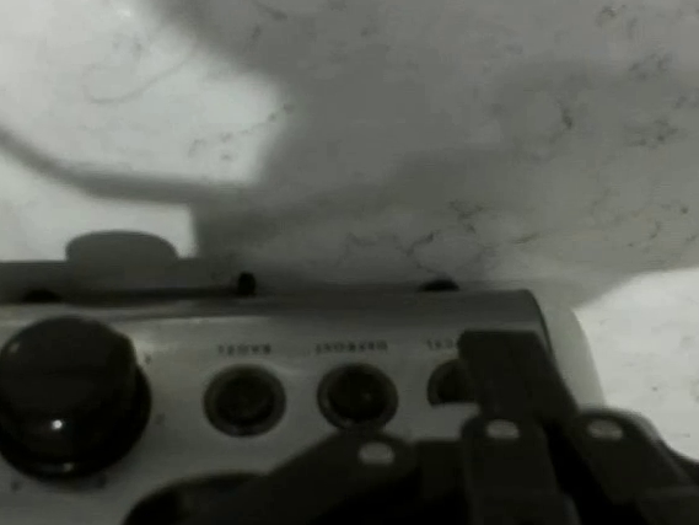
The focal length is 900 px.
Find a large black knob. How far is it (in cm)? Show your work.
Location: (66, 384)
Endpoints: (63, 317), (75, 476)
Size in the image = sqrt((75 - 63)^2 + (476 - 317)^2) = 159 px
Real size: about 3.1 cm
Depth = focal length * real size / size in the image = 900 * 3.1 / 159 = 17.5 cm
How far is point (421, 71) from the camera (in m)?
0.174
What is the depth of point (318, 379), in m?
0.189
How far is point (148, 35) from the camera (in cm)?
16.2
